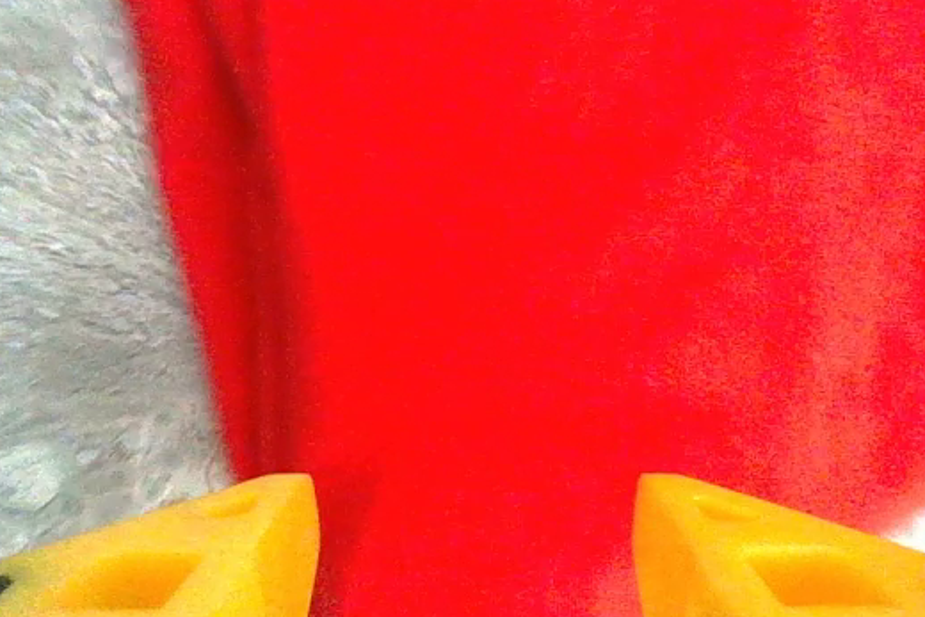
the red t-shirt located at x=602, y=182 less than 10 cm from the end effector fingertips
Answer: Yep
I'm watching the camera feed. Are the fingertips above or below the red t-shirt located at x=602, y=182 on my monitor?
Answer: Below
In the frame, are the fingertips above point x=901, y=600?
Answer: Yep
